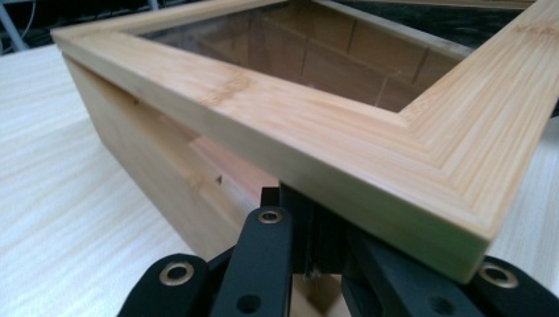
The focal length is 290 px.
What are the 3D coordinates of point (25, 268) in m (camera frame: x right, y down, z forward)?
(-0.139, 0.060, 0.156)

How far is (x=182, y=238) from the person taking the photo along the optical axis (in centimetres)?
17.6

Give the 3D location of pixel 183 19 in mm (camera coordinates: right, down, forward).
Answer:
(-74, -108, 220)

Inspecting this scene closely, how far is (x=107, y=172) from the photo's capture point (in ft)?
0.685

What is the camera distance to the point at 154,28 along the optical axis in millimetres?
205

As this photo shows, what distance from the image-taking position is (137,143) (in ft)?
0.475

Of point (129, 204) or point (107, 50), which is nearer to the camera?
point (107, 50)

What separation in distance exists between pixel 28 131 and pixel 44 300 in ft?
0.505

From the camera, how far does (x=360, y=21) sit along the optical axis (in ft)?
0.831

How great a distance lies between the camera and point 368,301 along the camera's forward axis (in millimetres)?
69

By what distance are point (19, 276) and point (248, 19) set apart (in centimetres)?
24.8

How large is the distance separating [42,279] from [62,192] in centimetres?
6.2

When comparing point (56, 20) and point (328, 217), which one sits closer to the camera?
point (328, 217)

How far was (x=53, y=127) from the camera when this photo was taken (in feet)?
0.781

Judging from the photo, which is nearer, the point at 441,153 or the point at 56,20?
the point at 441,153

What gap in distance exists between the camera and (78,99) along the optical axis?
0.268 m

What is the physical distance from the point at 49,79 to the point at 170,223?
232 mm

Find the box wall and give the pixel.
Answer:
[152,165]
